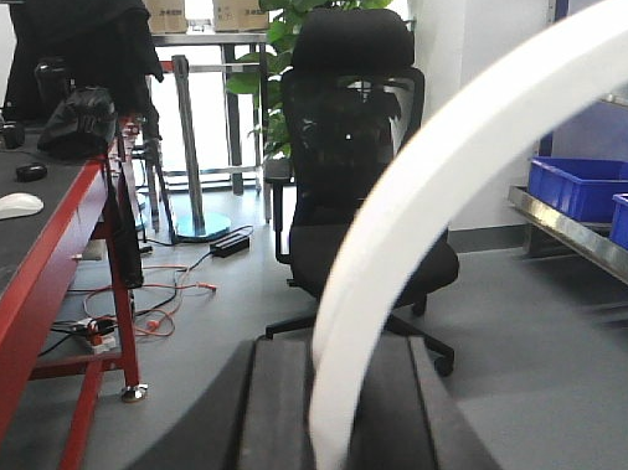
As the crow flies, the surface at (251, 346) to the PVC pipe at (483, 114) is 5.1 cm.
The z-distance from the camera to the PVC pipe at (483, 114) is 7.2 cm.
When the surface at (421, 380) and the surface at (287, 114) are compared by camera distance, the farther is the surface at (287, 114).
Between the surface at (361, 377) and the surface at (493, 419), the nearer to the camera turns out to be the surface at (361, 377).
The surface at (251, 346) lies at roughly 9.9 cm from the camera.
